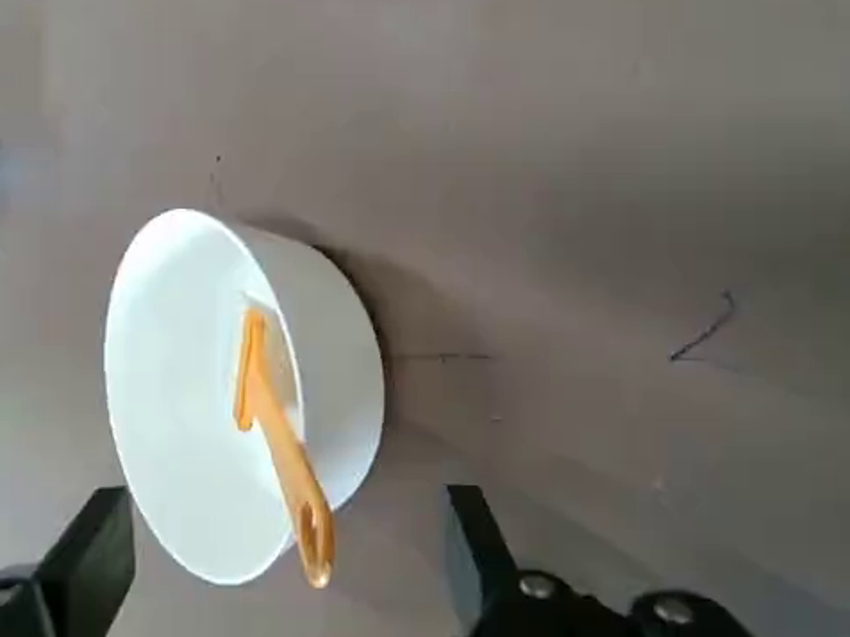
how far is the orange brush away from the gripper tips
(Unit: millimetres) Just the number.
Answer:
35
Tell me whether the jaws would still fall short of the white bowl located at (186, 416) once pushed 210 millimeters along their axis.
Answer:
no
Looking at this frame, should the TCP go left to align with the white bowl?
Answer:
yes
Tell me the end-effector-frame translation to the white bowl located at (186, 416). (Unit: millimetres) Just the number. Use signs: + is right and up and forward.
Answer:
-49, -21, 116
